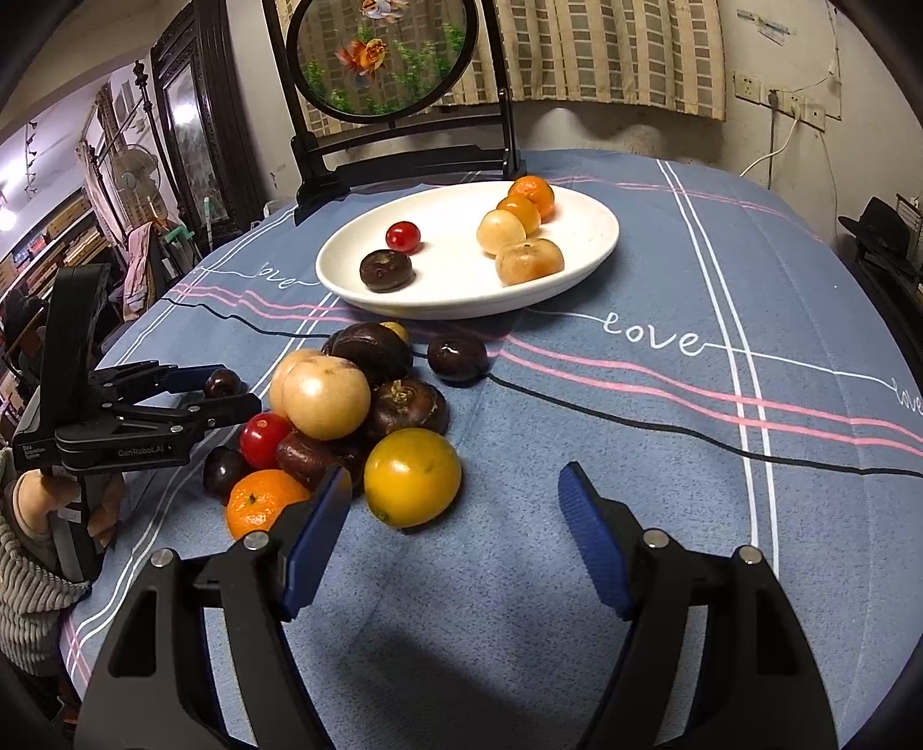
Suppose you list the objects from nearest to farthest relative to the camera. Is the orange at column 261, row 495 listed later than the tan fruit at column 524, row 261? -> no
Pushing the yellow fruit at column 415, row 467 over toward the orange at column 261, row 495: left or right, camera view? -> left
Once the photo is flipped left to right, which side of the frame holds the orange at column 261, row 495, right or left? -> right
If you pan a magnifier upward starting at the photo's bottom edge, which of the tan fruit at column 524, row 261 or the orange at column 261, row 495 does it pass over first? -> the orange
